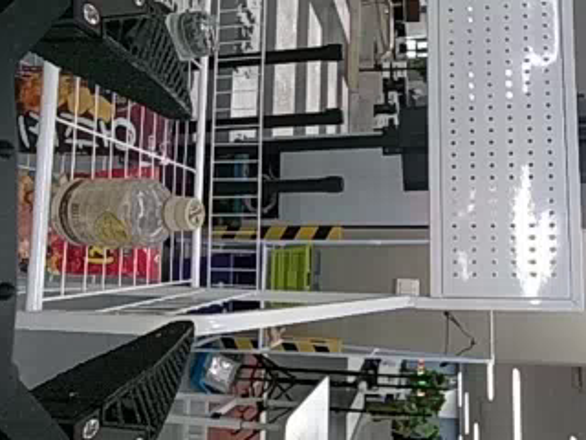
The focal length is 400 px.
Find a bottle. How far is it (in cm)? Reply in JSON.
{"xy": [110, 213], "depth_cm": 33.3}
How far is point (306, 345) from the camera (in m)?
2.13
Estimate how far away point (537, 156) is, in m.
0.52
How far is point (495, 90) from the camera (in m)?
0.54
